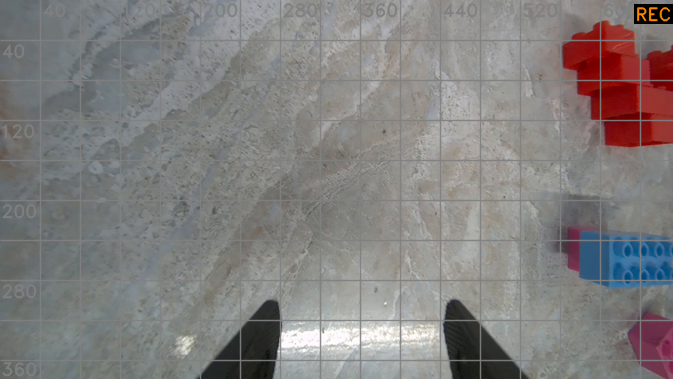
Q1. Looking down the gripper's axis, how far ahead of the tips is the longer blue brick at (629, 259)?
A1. 6.7 centimeters in the pointing direction.

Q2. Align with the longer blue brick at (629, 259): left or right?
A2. Right, I think.

